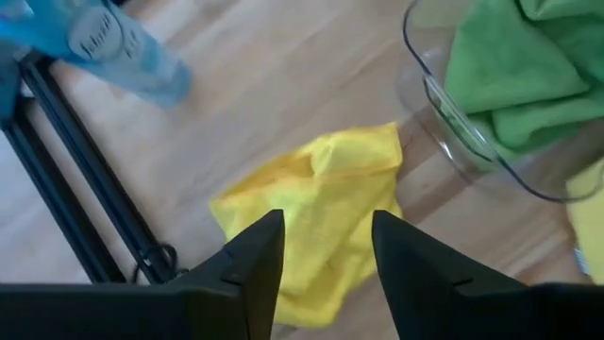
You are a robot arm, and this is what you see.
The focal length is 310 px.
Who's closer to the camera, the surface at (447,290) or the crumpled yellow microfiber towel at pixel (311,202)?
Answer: surface at (447,290)
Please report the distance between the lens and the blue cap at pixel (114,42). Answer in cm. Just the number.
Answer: 24.1
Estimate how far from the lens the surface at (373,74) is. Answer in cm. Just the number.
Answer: 31.1
